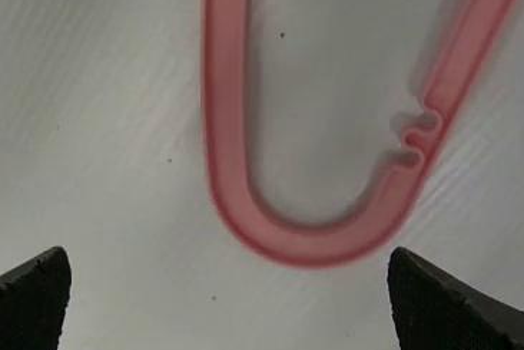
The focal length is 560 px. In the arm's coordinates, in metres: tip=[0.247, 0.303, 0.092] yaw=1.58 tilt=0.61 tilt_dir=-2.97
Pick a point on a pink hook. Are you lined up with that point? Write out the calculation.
Pink hook: pixel (341, 241)
Going straight down, the gripper lands at: (250, 184)
Offset right in the image: about 0.036 m
Offset up in the image: about -0.022 m
Image right, in the arm's axes = (cos(yaw), sin(yaw)) = (cos(1.58), sin(1.58)) = (-0.009, 1.000)
Image up, in the arm's axes = (-sin(yaw), cos(yaw)) = (-1.000, -0.009)
Move = offset right * image right + offset up * image up = 0.036 * (-0.009, 1.000) + (-0.022) * (-1.000, -0.009) = (0.022, 0.036) m
Target = tip + move = (0.247, 0.303) + (0.022, 0.036) = (0.269, 0.339) m
Distance to move = sqrt(0.022^2 + 0.036^2) = 0.042 m
Lined up (within 0.02 m)? 0.042 >= 0.02, so no
